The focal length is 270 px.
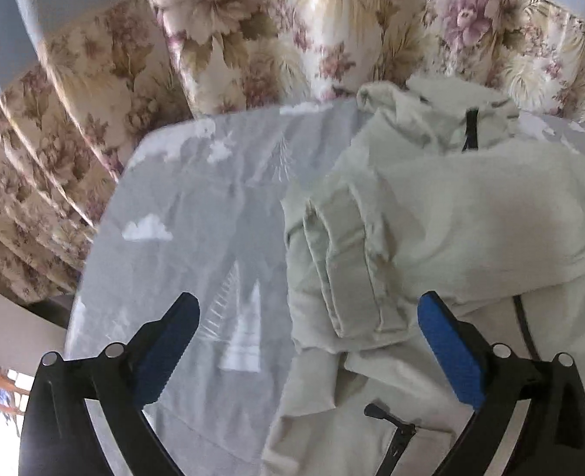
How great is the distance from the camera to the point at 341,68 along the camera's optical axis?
1.064 feet

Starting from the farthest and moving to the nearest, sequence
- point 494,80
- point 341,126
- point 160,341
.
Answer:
point 494,80
point 341,126
point 160,341

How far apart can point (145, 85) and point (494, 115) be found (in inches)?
21.71

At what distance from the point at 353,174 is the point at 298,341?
0.136m

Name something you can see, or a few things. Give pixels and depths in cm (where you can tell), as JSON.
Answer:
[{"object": "jacket", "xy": [458, 220]}, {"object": "pleated floral curtain", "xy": [289, 33], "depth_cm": 32.6}, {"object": "grey bedsheet", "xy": [202, 220], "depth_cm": 28.1}, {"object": "folded sleeve", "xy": [345, 263], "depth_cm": 18.6}]

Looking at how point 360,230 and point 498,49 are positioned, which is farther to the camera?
point 498,49

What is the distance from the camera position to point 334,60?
313 mm

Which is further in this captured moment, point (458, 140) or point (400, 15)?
point (400, 15)

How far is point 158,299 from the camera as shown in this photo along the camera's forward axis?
23.9 cm

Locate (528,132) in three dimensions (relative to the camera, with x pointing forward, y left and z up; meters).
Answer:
(0.286, -0.389, 0.168)

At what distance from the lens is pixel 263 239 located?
0.257m

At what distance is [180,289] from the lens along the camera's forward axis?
24.1 cm

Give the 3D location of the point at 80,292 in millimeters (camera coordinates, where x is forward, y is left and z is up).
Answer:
(257, 269, -73)

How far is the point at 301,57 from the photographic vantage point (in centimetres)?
34.0

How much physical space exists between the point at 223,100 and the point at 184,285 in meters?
0.303

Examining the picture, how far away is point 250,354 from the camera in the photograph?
0.666 feet

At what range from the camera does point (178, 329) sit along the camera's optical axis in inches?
3.38

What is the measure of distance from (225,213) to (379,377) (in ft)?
0.711
